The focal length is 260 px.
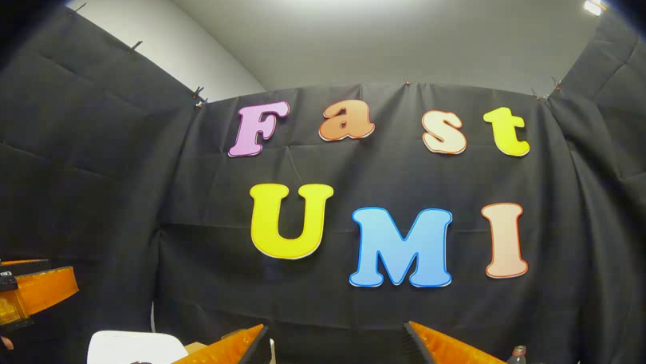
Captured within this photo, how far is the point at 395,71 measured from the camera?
2.33m

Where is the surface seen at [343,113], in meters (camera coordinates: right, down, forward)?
(0.088, -0.350, 1.120)

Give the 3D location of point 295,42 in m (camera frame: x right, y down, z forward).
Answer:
(-0.278, -1.559, 2.161)

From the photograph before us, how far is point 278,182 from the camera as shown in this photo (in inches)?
40.66

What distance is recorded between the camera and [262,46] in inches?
87.59

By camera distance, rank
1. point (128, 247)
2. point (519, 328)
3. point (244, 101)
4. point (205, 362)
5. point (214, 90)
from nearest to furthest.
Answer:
point (205, 362) → point (519, 328) → point (128, 247) → point (244, 101) → point (214, 90)

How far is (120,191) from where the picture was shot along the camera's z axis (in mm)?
909

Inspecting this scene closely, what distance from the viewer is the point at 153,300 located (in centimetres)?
93.4

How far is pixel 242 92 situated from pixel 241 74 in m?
0.23

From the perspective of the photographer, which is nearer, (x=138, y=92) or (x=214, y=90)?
(x=138, y=92)

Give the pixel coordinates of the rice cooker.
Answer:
[133,351]

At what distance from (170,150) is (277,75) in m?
1.88

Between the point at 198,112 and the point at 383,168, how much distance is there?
1072 mm

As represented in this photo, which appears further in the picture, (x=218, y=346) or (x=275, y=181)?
(x=275, y=181)

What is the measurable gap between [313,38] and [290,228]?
6.855 ft

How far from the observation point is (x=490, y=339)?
583mm

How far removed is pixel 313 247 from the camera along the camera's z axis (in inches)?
35.17

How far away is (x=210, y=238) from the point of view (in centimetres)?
98.5
